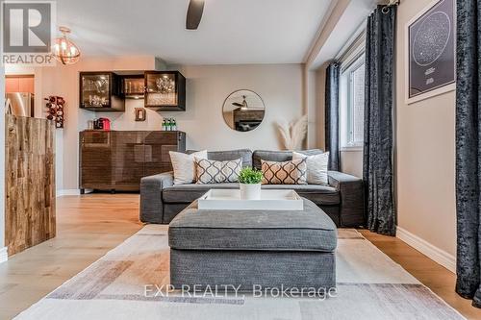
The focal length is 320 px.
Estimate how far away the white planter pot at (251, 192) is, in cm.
232.8
